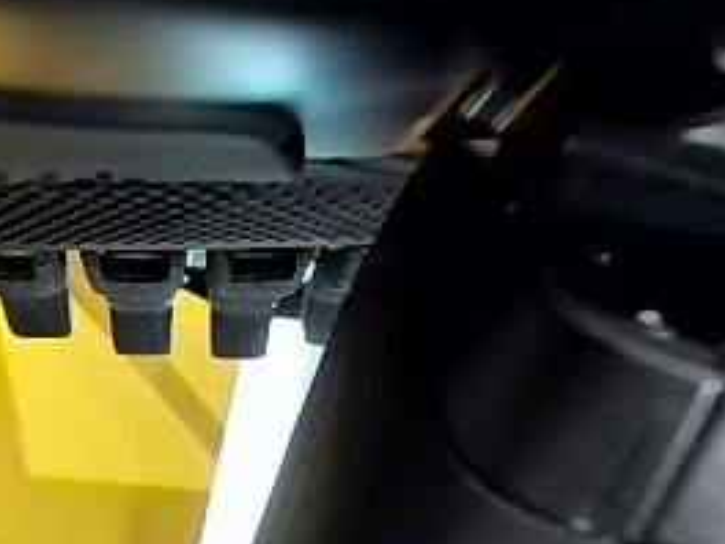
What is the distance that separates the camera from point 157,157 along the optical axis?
0.223 ft

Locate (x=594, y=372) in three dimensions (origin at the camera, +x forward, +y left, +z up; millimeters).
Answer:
(58, -15, -7)

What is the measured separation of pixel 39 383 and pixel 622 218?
590 mm

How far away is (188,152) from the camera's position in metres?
0.07

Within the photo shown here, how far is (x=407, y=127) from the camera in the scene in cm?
6.8

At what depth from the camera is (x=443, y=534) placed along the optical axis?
0.06m

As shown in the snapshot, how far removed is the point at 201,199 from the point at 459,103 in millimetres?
37

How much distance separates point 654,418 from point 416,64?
0.094 ft

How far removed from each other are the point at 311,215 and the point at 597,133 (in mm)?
44

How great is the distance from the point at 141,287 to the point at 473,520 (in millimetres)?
101

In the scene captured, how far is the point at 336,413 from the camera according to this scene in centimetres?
6.9

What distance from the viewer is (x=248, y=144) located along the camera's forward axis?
2.61 inches

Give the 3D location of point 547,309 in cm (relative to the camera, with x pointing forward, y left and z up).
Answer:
(5.9, -1.2, -0.3)

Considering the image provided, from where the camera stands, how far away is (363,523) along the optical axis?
6.5 centimetres

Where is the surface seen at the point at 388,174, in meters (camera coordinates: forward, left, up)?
(0.091, -0.002, 0.010)

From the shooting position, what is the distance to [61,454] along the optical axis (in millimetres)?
611

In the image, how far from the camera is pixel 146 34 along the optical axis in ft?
0.18
